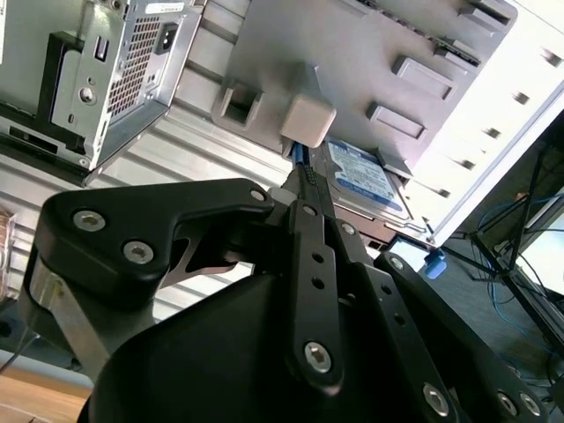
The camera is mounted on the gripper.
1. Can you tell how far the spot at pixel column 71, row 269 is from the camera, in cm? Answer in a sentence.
The camera is separated from the spot at pixel column 71, row 269 by 7.1 centimeters.
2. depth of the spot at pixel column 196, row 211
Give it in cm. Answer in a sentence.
The spot at pixel column 196, row 211 appears at a camera distance of 9.4 centimeters.
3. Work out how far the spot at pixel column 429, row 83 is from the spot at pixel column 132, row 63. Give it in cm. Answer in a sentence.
The direct distance between the spot at pixel column 429, row 83 and the spot at pixel column 132, row 63 works out to 25.5 centimeters.
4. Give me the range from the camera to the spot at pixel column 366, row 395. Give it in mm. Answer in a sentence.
The distance between the lens and the spot at pixel column 366, row 395 is 68 millimeters.
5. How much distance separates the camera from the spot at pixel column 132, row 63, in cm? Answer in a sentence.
The spot at pixel column 132, row 63 is at a depth of 23.8 centimeters.
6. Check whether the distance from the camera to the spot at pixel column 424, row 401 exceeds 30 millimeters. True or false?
True
